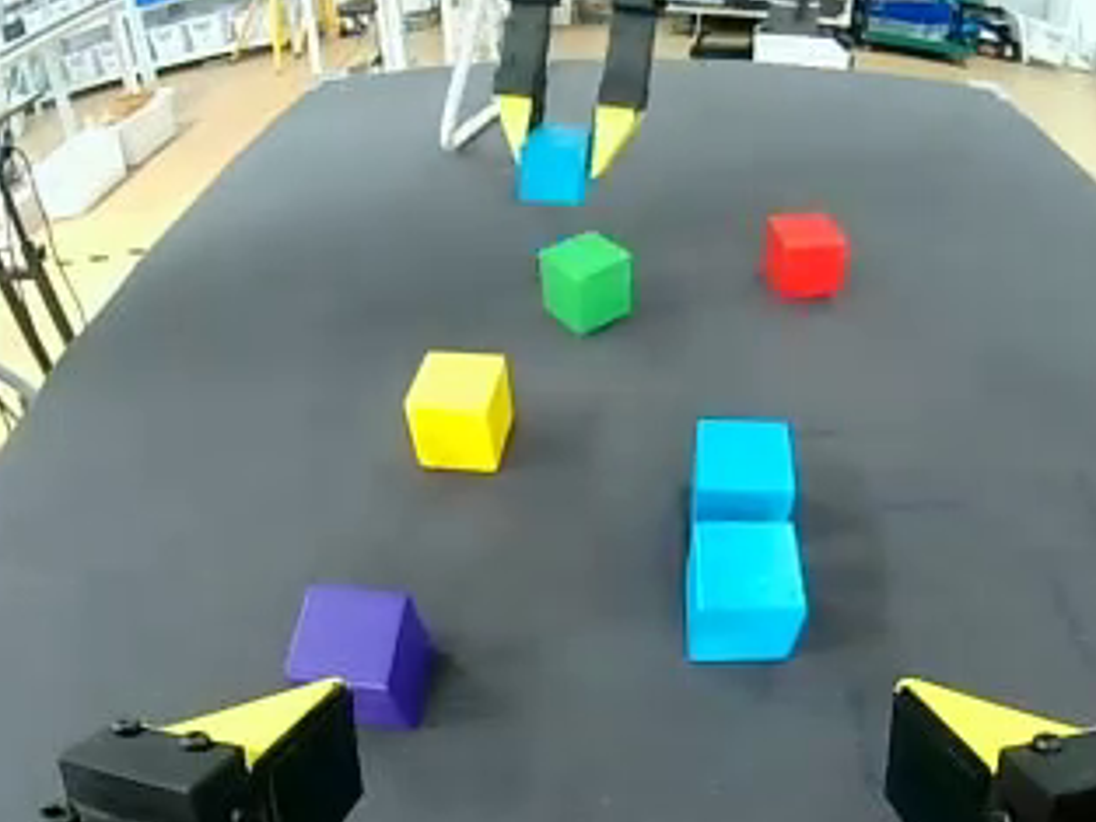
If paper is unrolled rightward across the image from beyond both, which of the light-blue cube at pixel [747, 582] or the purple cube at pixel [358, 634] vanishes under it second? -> the light-blue cube
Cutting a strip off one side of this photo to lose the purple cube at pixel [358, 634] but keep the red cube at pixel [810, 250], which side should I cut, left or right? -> left
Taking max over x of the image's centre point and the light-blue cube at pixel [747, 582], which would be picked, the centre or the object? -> the object
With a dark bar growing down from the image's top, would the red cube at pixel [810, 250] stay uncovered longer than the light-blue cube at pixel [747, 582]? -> no
